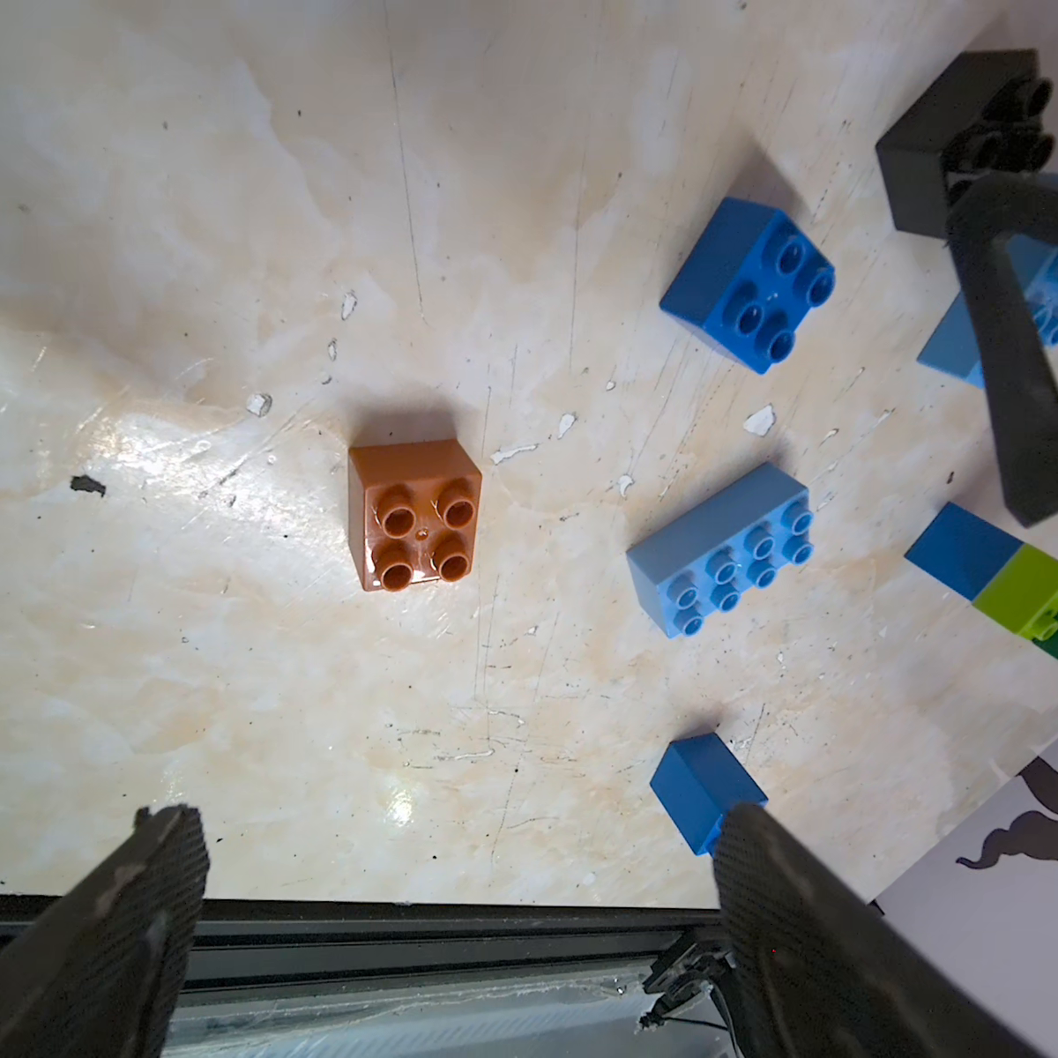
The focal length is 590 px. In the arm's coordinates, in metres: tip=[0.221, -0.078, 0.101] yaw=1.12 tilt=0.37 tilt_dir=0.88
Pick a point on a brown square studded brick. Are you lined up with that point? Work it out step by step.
Brown square studded brick: pixel (413, 509)
Where the gripper would land: (342, 541)
Gap right in the picture ≈ 0.015 m
Gap up in the picture ≈ 0.016 m
Picture right, in the arm's axes = (cos(yaw), sin(yaw)) = (cos(1.12), sin(1.12)) = (0.436, 0.900)
Picture up, in the arm's axes = (-sin(yaw), cos(yaw)) = (-0.900, 0.436)
Move = gap right * picture right + gap up * picture up = 0.015 * (0.436, 0.900) + 0.016 * (-0.900, 0.436) = (-0.008, 0.020) m
Target = tip + move = (0.221, -0.078) + (-0.008, 0.020) = (0.213, -0.058) m
Length of the move = sqrt((-0.008)^2 + 0.020^2) = 0.022 m
Lined up (within 0.02 m)? 0.022 >= 0.02, so no
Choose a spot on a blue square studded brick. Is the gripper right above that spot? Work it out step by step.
Blue square studded brick: pixel (755, 277)
Where the gripper would land: (342, 541)
Gap right in the picture ≈ 0.110 m
Gap up in the picture ≈ 0.060 m
Picture right, in the arm's axes = (cos(yaw), sin(yaw)) = (cos(1.12), sin(1.12)) = (0.436, 0.900)
Picture up, in the arm's axes = (-sin(yaw), cos(yaw)) = (-0.900, 0.436)
Move = gap right * picture right + gap up * picture up = 0.110 * (0.436, 0.900) + 0.060 * (-0.900, 0.436) = (-0.006, 0.125) m
Target = tip + move = (0.221, -0.078) + (-0.006, 0.125) = (0.215, 0.047) m
Length of the move = sqrt((-0.006)^2 + 0.125^2) = 0.125 m
Lined up (within 0.02 m)? 0.125 >= 0.02, so no
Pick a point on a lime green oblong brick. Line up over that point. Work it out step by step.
Lime green oblong brick: pixel (1037, 585)
Where the gripper would land: (342, 541)
Gap right in the picture ≈ 0.267 m
Gap up in the picture ≈ -0.058 m
Picture right, in the arm's axes = (cos(yaw), sin(yaw)) = (cos(1.12), sin(1.12)) = (0.436, 0.900)
Picture up, in the arm's axes = (-sin(yaw), cos(yaw)) = (-0.900, 0.436)
Move = gap right * picture right + gap up * picture up = 0.267 * (0.436, 0.900) + (-0.058) * (-0.900, 0.436) = (0.169, 0.215) m
Target = tip + move = (0.221, -0.078) + (0.169, 0.215) = (0.390, 0.137) m
Length of the move = sqrt(0.169^2 + 0.215^2) = 0.273 m
Lined up already (within 0.02 m)? 0.273 >= 0.02, so no
